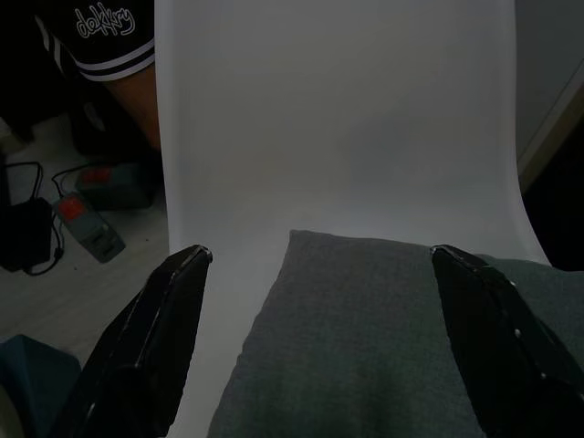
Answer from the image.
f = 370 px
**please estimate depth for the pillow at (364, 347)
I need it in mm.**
302 mm

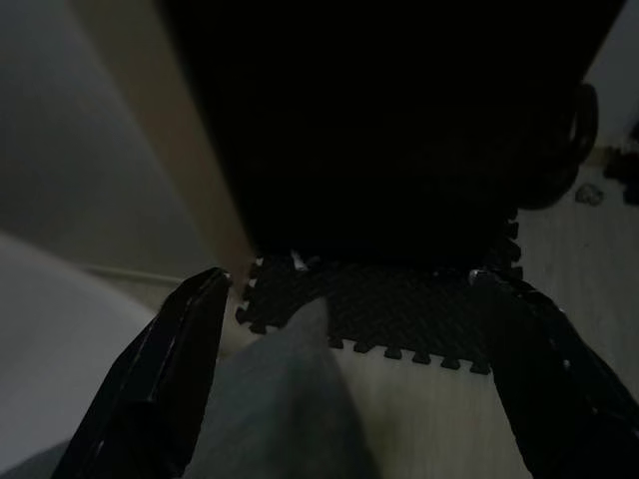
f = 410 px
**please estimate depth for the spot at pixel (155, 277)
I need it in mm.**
846 mm

